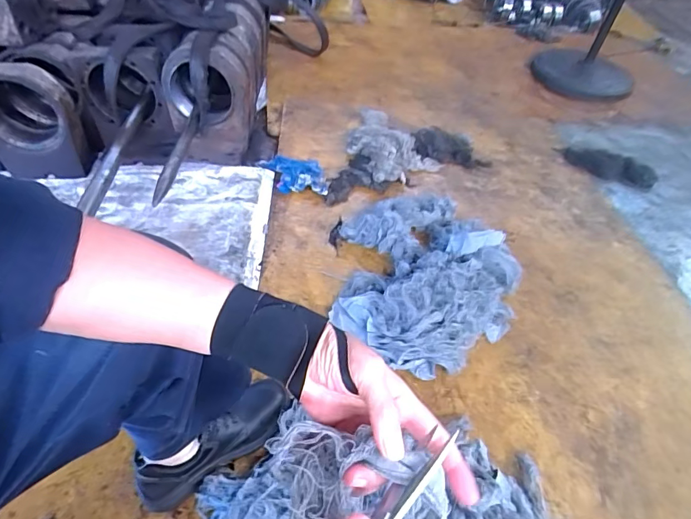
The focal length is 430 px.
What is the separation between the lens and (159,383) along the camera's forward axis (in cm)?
40.6

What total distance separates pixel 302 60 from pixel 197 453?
155.5 centimetres

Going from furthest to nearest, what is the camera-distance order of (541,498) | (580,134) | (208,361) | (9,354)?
1. (580,134)
2. (541,498)
3. (208,361)
4. (9,354)

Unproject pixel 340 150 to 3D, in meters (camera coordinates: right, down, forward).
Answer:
(-0.015, -0.334, 1.311)

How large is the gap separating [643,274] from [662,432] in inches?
15.80

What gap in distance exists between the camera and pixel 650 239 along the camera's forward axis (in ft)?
3.71

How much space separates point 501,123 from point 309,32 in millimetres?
933

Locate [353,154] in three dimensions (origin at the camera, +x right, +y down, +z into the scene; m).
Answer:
(0.023, -0.317, 1.290)

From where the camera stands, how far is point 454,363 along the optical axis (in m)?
0.84

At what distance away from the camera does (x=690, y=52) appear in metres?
2.15

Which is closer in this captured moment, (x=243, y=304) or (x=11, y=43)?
(x=243, y=304)

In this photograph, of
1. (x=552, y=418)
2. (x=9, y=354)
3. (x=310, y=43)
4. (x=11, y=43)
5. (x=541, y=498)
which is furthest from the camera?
(x=310, y=43)

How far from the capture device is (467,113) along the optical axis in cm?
152.2

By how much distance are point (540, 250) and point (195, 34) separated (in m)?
1.13

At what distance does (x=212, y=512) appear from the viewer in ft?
2.14

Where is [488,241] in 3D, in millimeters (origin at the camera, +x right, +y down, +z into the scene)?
(317, -40, 948)

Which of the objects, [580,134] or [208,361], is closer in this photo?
[208,361]

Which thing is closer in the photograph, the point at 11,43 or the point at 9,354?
the point at 9,354

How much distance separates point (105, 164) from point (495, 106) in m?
1.28

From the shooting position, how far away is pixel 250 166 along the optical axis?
1231 mm

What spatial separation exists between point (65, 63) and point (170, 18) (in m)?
0.33

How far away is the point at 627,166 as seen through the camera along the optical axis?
131.7 centimetres

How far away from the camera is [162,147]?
1.27m
